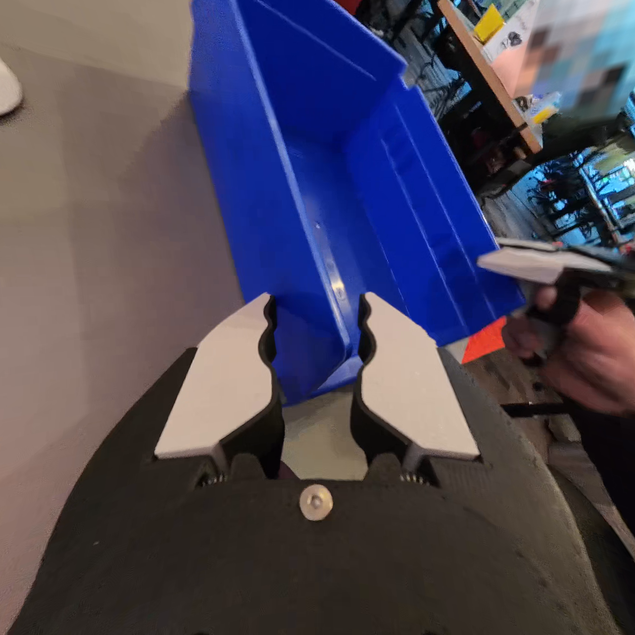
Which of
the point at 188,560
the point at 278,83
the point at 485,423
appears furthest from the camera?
the point at 278,83

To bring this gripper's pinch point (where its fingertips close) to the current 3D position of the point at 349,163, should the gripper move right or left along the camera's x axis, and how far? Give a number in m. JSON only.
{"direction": "right", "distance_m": 0.040}

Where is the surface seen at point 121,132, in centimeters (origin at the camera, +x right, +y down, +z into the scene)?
(-13.7, -12.9, 18.6)

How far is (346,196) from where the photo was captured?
0.309 m

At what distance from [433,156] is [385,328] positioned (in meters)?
0.247

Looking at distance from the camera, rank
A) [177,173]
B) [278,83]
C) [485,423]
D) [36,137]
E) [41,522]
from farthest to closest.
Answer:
[278,83]
[177,173]
[36,137]
[41,522]
[485,423]

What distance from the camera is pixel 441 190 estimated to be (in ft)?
0.853

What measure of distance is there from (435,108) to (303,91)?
3567 millimetres

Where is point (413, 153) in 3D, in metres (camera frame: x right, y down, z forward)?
(0.099, -0.169, 0.275)

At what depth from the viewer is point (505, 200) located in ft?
12.853

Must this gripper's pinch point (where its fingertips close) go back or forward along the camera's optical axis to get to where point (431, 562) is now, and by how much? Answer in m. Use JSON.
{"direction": "back", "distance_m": 0.101}

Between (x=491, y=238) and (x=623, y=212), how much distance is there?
5.716 meters

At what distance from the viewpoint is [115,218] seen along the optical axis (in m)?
0.164

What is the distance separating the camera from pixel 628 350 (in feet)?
0.698

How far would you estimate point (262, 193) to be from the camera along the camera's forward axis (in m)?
0.141

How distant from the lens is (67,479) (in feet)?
0.380

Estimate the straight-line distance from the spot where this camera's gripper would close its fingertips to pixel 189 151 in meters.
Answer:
0.174

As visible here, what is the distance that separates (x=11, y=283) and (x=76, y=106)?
132 mm

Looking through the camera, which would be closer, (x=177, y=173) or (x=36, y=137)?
(x=36, y=137)

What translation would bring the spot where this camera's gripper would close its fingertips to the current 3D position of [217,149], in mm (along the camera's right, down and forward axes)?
(-71, -109, 47)

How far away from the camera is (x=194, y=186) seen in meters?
0.204

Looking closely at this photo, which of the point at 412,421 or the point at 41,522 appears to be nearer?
the point at 412,421

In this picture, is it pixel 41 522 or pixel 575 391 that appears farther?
pixel 575 391

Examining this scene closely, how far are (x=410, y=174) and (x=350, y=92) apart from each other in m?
0.104

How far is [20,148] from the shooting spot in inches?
5.87

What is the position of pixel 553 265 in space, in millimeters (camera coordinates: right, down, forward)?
(177, -39, 199)

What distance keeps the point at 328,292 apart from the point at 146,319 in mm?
115
